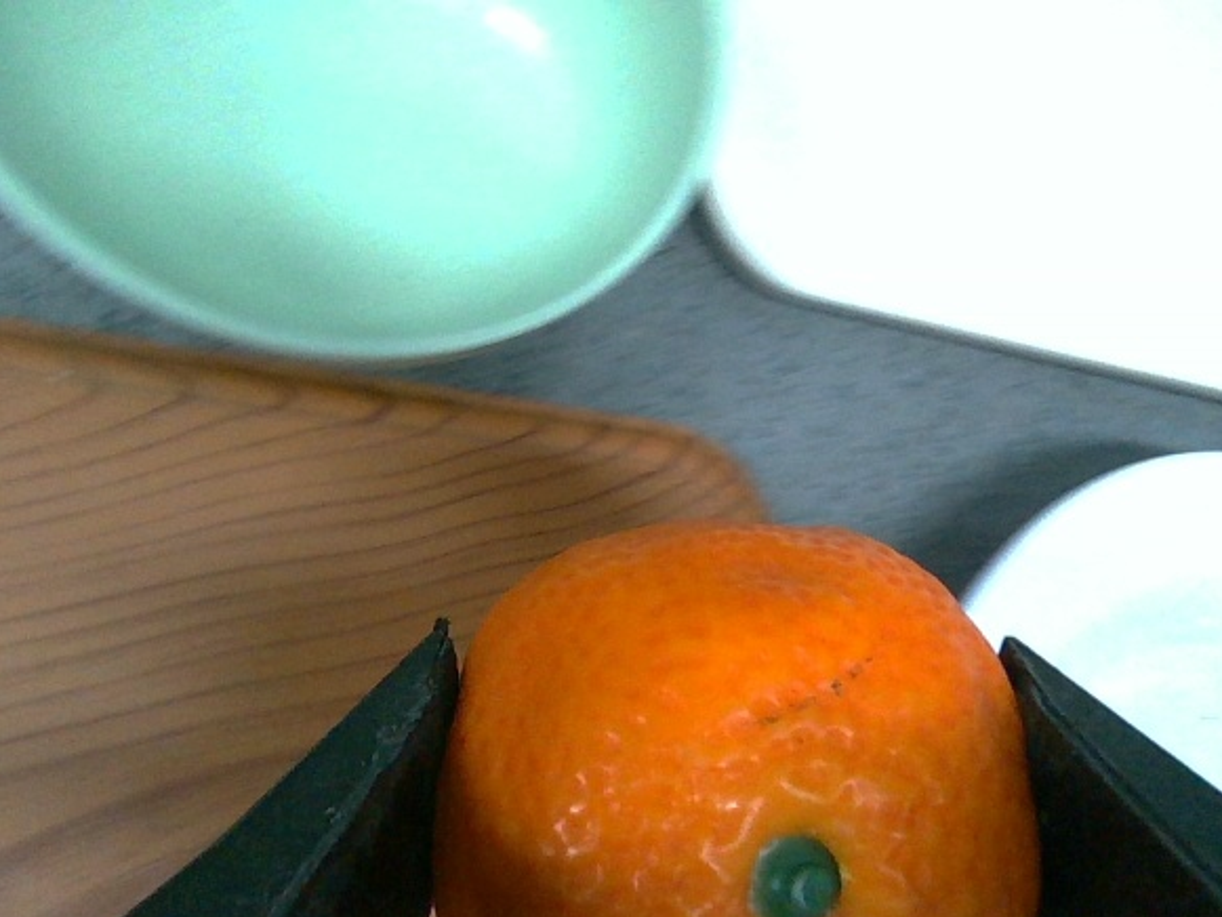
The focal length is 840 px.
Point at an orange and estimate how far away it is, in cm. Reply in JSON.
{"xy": [737, 783], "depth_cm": 7.2}
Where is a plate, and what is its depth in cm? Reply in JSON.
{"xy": [1157, 583], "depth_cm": 20.8}
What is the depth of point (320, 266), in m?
0.174
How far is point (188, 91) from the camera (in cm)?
17.0
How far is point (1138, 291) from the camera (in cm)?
25.4
